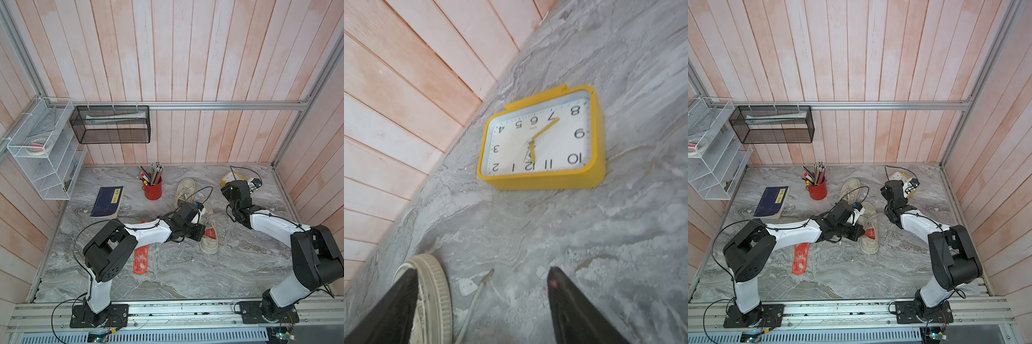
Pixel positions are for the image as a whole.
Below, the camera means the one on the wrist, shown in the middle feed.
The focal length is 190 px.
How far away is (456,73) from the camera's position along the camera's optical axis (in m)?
0.338

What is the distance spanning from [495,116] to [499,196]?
10.9 cm

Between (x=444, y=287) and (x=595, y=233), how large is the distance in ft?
0.646

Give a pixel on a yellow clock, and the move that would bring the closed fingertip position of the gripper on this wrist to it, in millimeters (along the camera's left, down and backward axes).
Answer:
[542, 140], offset (-44, -84, -138)

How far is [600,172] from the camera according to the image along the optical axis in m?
0.205

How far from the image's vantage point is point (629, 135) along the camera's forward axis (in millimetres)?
224

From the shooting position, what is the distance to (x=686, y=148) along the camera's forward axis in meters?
0.197

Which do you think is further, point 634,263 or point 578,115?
point 578,115

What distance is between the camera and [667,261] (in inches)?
6.97

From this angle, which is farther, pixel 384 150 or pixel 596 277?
pixel 384 150

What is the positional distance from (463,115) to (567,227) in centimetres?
29.0

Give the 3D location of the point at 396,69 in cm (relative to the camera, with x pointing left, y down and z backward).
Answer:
(19.5, -15.7, -28.3)

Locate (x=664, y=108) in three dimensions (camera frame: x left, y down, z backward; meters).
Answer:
(-0.144, -0.058, -0.217)

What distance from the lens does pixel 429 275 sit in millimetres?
246

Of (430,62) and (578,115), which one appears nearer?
(578,115)

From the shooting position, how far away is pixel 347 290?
1.391 ft

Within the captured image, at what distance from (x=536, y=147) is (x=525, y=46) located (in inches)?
9.64

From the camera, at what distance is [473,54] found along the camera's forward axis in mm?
336
